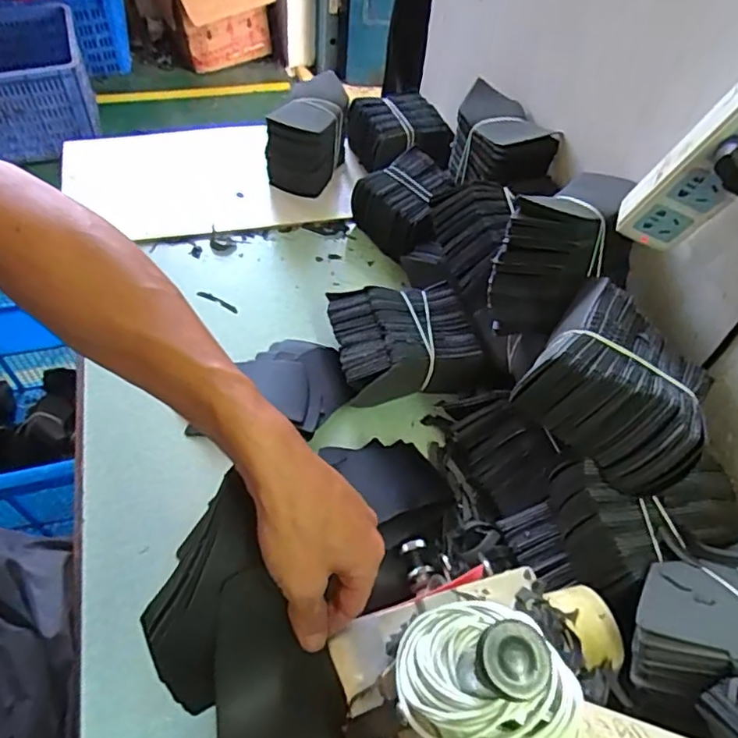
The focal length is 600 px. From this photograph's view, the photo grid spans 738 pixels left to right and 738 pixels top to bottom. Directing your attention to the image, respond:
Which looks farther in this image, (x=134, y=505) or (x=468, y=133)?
(x=468, y=133)

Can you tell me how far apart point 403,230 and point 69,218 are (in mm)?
494

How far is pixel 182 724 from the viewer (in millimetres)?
471

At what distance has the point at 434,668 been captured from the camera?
218 mm

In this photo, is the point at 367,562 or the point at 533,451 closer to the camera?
the point at 367,562

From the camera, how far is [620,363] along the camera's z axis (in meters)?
0.451

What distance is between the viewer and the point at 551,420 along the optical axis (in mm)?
477

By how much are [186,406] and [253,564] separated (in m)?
0.102

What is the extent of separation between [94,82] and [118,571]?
2.468 meters

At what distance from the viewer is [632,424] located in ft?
1.459

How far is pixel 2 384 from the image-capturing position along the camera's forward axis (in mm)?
1479

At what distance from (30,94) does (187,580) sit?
2.171m

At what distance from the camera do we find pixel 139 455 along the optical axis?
606mm

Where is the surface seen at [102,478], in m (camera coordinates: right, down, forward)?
(-0.260, 0.107, 0.583)

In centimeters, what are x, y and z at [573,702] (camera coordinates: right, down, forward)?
(7.5, 12.2, 21.8)

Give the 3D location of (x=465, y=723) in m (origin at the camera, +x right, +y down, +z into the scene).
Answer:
(0.033, 0.121, 0.204)

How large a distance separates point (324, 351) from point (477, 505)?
9.62 inches

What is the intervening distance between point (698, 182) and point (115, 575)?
57.4 cm

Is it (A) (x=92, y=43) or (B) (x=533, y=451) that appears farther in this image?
(A) (x=92, y=43)

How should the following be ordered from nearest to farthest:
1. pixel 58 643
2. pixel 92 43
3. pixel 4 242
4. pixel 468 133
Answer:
pixel 4 242, pixel 58 643, pixel 468 133, pixel 92 43

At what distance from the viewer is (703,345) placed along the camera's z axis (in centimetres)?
56.1

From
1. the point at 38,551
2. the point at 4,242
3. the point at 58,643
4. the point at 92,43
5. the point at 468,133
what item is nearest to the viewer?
the point at 4,242

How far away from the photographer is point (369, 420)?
0.654 m
